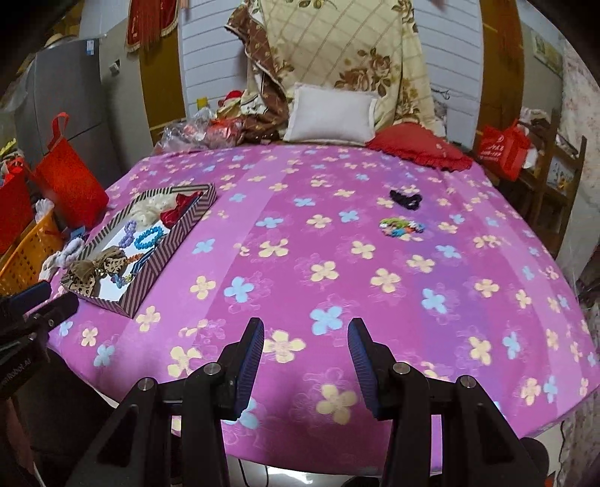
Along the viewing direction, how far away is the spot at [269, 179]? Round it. about 54 cm
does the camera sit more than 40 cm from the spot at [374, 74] yep
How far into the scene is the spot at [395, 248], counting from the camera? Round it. about 34 cm
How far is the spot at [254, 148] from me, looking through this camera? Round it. about 77 cm
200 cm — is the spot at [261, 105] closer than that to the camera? yep
